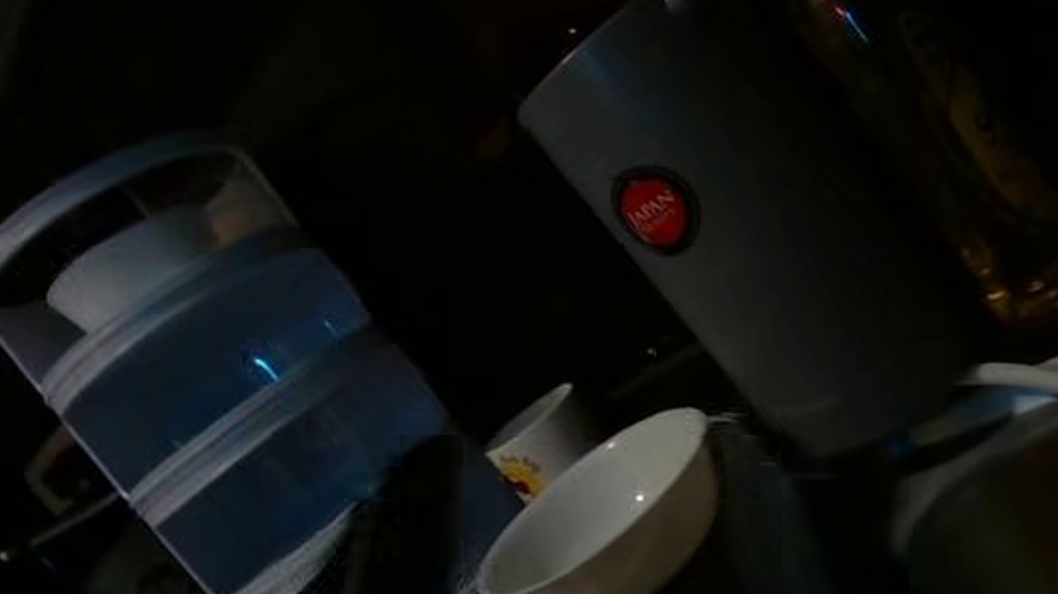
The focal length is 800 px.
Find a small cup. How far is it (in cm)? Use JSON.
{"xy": [539, 444], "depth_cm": 59.1}
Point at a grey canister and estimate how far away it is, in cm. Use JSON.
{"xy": [756, 243], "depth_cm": 38.9}
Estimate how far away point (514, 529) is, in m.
0.512
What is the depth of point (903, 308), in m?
0.396
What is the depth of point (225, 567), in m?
0.612
